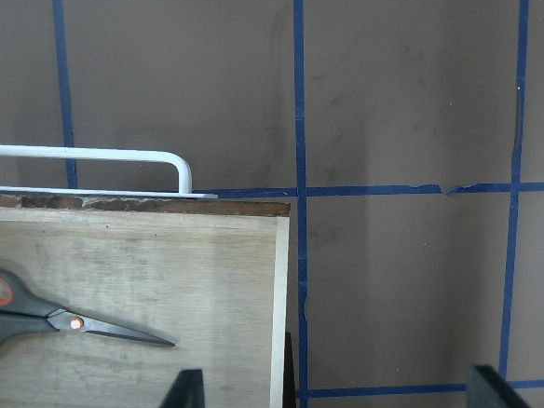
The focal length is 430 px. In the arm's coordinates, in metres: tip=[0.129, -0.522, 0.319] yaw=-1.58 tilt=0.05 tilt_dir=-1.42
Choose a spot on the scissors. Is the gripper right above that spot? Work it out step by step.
Scissors: pixel (25, 314)
Spot straight below the gripper: (299, 243)
Error right in the image ≈ -0.229 m
Error up in the image ≈ -0.034 m
Image right, in the arm's axes = (cos(yaw), sin(yaw)) = (cos(-1.58), sin(-1.58)) = (-0.009, -1.000)
Image up, in the arm's axes = (-sin(yaw), cos(yaw)) = (1.000, -0.009)
Move = error right × image right + error up × image up = -0.229 × (-0.009, -1.000) + (-0.034) × (1.000, -0.009) = (-0.032, 0.229) m
New position = tip + move = (0.129, -0.522) + (-0.032, 0.229) = (0.097, -0.293) m
Distance to move = √((-0.032)² + 0.229²) = 0.231 m
Lined up (within 0.02 m)? 0.231 ≥ 0.02, so no
